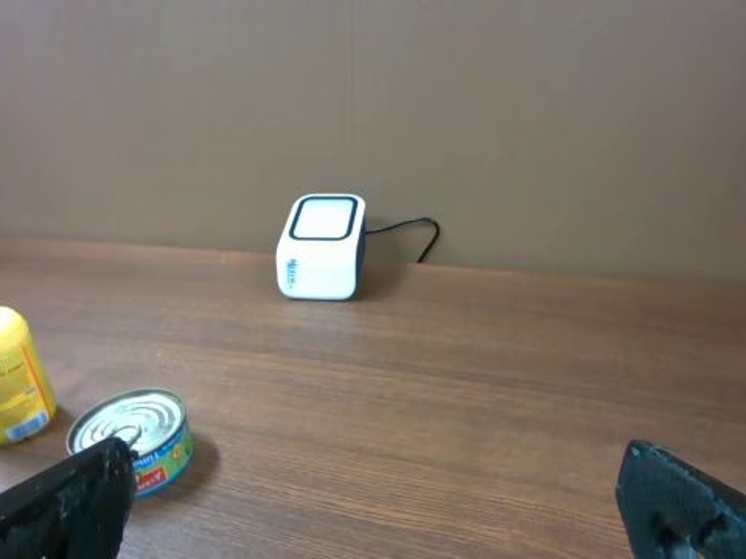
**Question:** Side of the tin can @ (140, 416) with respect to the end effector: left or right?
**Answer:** left

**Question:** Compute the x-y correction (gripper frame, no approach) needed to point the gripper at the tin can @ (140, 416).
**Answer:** left 164 millimetres / down 160 millimetres

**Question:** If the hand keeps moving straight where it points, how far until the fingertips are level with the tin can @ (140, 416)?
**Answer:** 202 millimetres

